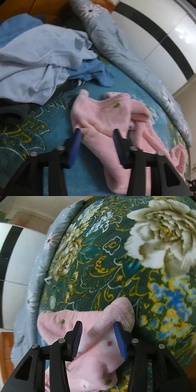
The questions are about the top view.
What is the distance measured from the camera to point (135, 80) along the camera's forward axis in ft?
1.843

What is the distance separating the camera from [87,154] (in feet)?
0.537

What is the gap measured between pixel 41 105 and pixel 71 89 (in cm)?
10.0

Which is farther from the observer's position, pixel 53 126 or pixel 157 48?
pixel 157 48

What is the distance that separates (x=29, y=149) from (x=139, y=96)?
52.6cm

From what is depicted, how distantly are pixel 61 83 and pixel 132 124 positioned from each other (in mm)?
228

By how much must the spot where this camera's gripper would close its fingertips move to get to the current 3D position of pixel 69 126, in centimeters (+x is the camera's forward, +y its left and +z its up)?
(5.6, 5.7, -1.4)

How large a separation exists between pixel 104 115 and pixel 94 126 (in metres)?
0.038

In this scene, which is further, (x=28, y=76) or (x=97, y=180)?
(x=97, y=180)

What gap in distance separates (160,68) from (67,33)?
1.868m

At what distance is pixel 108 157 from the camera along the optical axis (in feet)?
0.436

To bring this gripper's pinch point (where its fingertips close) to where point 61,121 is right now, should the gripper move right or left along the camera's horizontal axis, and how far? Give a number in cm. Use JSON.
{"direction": "left", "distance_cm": 7.4}

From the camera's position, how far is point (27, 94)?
0.389ft

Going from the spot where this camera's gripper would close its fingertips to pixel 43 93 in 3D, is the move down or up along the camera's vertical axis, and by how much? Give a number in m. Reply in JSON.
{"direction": "up", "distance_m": 0.057}

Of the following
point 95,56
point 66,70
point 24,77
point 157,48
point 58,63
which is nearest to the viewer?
point 24,77

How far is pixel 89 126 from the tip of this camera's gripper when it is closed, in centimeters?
4.8

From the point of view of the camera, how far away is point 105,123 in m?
0.194

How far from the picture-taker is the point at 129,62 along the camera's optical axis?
0.587 meters

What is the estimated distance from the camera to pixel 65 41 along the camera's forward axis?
189 millimetres

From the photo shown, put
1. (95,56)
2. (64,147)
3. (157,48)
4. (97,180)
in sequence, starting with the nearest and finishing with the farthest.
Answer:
(64,147) < (97,180) < (95,56) < (157,48)

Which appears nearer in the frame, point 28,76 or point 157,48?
point 28,76

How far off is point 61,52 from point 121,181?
293 millimetres

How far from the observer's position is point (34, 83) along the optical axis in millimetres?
125

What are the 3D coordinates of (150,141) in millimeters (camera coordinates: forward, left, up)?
(272, -196, -153)

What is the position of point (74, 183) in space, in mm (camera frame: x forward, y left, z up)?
(110, 43, -154)

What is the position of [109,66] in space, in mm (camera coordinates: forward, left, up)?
(504, -68, 179)

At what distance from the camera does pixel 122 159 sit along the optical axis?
6.8 cm
